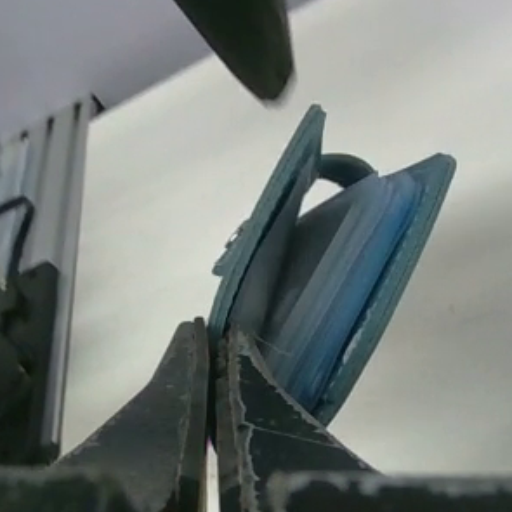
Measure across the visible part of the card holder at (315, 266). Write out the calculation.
Actual size ≈ 3.5 cm
Edges: (252, 214), (400, 297)
Size in the image = √((400 − 252)² + (297 − 214)²) = 170 px
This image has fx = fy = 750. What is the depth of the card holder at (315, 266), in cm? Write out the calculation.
Distance = focal length × actual size / size in the image = 750 × 3.5 / 170 = 15.4 cm
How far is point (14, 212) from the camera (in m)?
0.602
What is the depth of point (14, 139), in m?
0.696
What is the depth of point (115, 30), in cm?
63.9
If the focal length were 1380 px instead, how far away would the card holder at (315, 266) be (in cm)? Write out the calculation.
Distance = focal length × actual size / size in the image = 1380 × 3.5 / 170 = 28.4 cm
